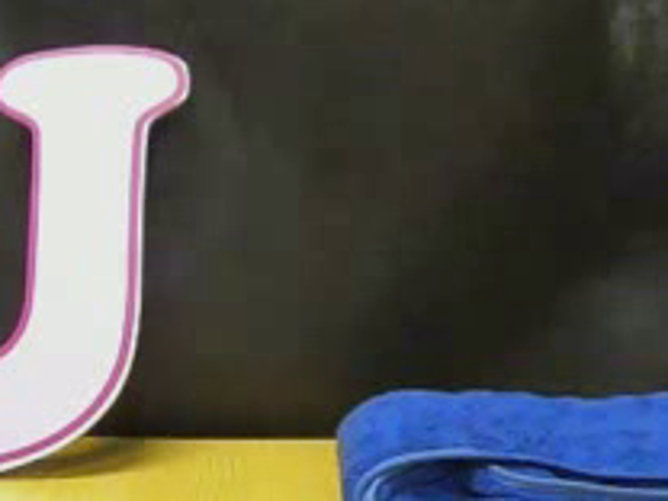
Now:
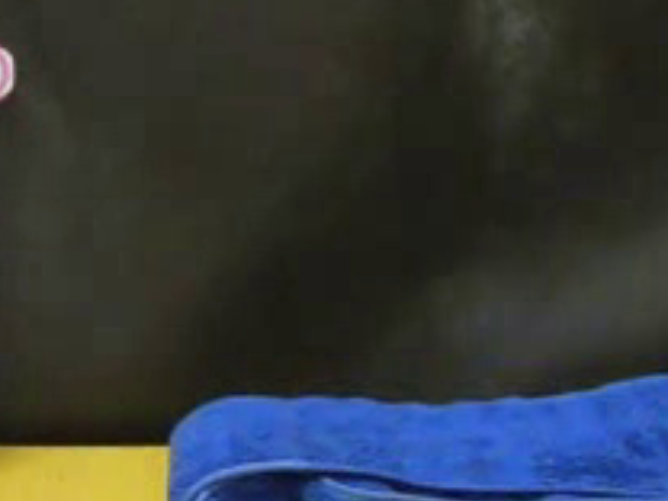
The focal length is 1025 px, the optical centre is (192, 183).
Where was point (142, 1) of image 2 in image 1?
[309, 11]
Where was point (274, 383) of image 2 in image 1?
[440, 378]
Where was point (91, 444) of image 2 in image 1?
[266, 436]
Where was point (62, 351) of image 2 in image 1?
[239, 347]
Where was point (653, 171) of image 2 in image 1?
out of view
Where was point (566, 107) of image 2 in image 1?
out of view
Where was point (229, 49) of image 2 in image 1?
[397, 57]
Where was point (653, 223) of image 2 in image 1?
out of view
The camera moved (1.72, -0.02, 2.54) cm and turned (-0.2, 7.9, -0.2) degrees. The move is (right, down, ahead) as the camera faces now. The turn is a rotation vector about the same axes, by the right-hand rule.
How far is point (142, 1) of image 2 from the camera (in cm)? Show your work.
Match in image 1: (309, 11)
Lens distortion: too large to triangulate
Estimated depth ~ 56.8 cm
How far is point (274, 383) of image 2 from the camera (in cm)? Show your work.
Match in image 1: (440, 378)
Lens distortion: too large to triangulate
Estimated depth ~ 60.5 cm
